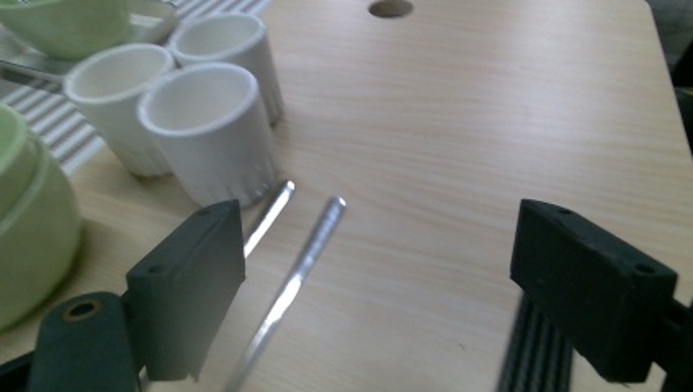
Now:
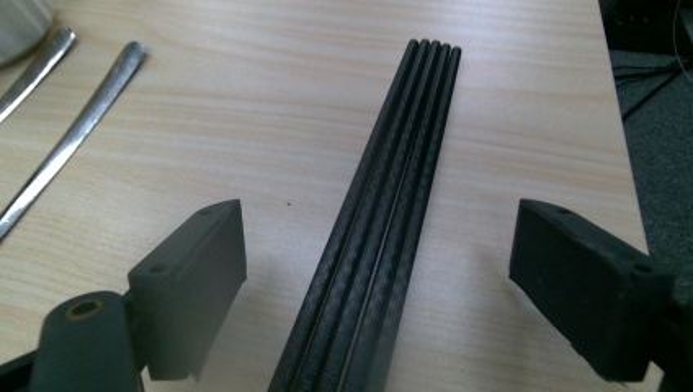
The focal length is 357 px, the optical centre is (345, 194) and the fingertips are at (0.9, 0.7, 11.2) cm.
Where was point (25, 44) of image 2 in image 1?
[263, 190]
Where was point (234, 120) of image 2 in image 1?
[412, 268]
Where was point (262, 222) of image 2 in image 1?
[443, 359]
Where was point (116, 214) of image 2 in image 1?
[338, 337]
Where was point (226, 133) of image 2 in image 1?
[407, 279]
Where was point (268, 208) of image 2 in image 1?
[446, 348]
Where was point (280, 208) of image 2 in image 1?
[456, 349]
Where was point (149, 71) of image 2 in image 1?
[347, 219]
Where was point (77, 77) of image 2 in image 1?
[297, 219]
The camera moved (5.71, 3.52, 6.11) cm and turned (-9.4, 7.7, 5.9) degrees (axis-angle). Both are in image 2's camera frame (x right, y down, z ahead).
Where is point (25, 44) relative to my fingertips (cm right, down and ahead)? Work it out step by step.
In image 1: (263, 190)
Lens distortion: small
Without the rotation = (263, 190) rotated by (9.4, -7.7, -5.9) degrees = (206, 141)
Shift in x = 206 - 25 = 181 px
Pixels from centre = 206 - 345 = -139 px
Depth = (focal length * move right - pixels from centre * move ahead) / shift = (357 * 5.71 - (-139) * 6.11) / 181 = (2038.47 - (-849.29)) / 181 = 2887.76 / 181 = 16.0 cm
Right of the camera ~ -14.5 cm
Down from the camera ~ -6.8 cm
From the fingertips = (right, down, depth) - fingertips = (-14.5, -6.8, 16.0) - (0.9, 0.7, 11.2) = (-15.4, -7.5, 4.8) cm
Between the fingers? no
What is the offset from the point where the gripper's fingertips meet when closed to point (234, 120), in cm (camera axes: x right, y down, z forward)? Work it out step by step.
In image 1: (412, 268)
Lens distortion: small
Without the rotation = (412, 268) rotated by (9.4, -7.7, -5.9) degrees = (366, 203)
Shift in x = 366 - 234 = 132 px
Pixels from centre = 366 - 345 = 21 px
Depth = (focal length * move right - pixels from centre * move ahead) / shift = (357 * 5.71 - 21 * 6.11) / 132 = (2038.47 - 128.31) / 132 = 1910.16 / 132 = 14.5 cm
Right of the camera = (x - centre x) * depth / focal length = (234 - 345) * 14.5 / 357 = -4.5 cm
Down from the camera = (y - centre y) * depth / focal length = (120 - 194) * 14.5 / 357 = -3.0 cm
From the fingertips = (right, down, depth) - fingertips = (-4.5, -3.0, 14.5) - (0.9, 0.7, 11.2) = (-5.4, -3.7, 3.3) cm
Between the fingers? no
